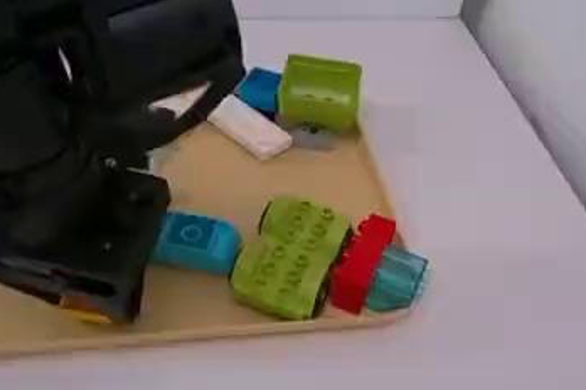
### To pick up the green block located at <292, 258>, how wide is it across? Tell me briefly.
That'd be about 5.9 cm.

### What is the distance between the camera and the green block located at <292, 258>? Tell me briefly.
Roughly 43.6 cm from the viewpoint.

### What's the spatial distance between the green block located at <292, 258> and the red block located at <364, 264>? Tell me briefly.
Looks like 4.8 cm.

